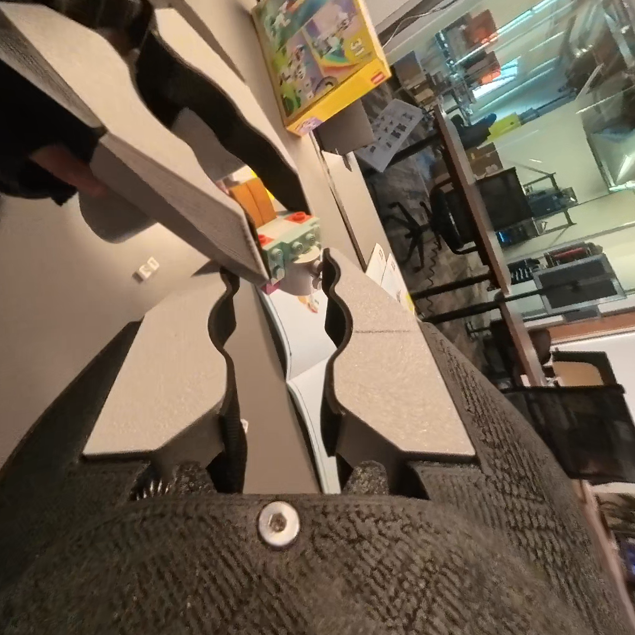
- Can you measure the lego box at pixel (320, 39) to the assembly at pixel (291, 243)? (Unit: inches) Roughly is fine. Write numbers in words.
- Seventeen inches
- Is it the case that the assembly at pixel (291, 243) lies farther from the camera than the spot at pixel (15, 419)? (Y/N)
- N
- How far from the camera would you say the lego box at pixel (320, 39) is? (Unit: inches) Roughly is fine. Write numbers in words.
- Sixteen inches
- Ranking the spot at pixel (312, 311) and the spot at pixel (571, 327) by distance from the camera, which comes out farther?
- The spot at pixel (571, 327)
- In terms of distance from the camera, by what margin does the spot at pixel (490, 8) exceed the spot at pixel (502, 221)? (Unit: inches) Roughly is fine. Write numbers in words.
- Sixty-four inches
- Estimate, in the real 3D scene, the distance from the spot at pixel (151, 205) to the spot at pixel (312, 311). (Unit: inches) Roughly is fine. Write numbers in words.
- Eleven inches
- For this image, determine the depth of the spot at pixel (151, 205). (Unit: inches) Roughly is fine. Write numbers in words.
- Four inches
- What's the depth of the spot at pixel (84, 50) in this frame? (Unit: inches) Roughly is fine. Write numbers in words.
- Three inches
